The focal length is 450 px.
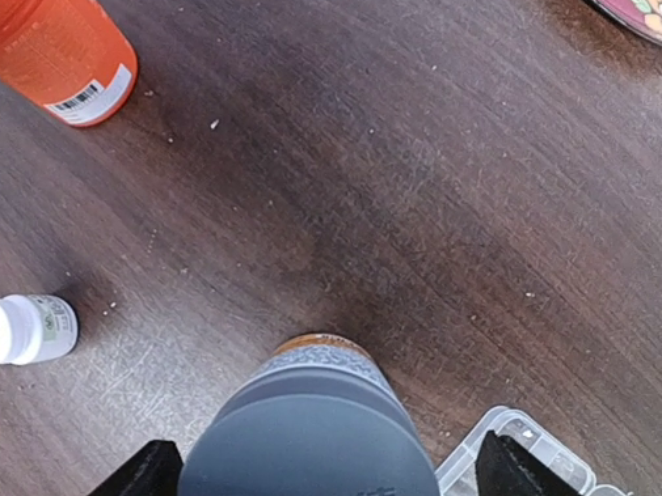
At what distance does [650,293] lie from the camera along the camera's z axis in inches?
7.25

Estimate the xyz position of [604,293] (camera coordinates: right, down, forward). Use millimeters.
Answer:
(131, 23, 184)

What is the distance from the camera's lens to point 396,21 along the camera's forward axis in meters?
0.197

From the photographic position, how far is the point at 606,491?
0.174m

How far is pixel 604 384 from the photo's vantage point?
180 millimetres

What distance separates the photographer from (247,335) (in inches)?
7.18

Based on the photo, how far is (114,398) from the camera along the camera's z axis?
7.05 inches

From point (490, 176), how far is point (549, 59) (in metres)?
0.076

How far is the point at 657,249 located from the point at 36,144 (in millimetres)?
325

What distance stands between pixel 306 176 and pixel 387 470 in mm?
137

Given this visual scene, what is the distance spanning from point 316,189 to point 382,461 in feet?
0.434

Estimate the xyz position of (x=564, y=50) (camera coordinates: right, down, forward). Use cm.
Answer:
(12.4, -10.3, 19.7)

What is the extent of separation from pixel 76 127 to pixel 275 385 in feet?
0.589

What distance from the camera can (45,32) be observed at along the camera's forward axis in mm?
120

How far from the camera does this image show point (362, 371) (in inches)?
4.35

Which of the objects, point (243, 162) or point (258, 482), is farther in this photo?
point (243, 162)

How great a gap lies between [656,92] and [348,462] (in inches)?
9.91

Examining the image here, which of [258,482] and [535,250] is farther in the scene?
[535,250]

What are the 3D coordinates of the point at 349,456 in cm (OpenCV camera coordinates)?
(0.3, 3.7, 7.4)

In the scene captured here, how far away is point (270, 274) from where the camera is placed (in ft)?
0.607
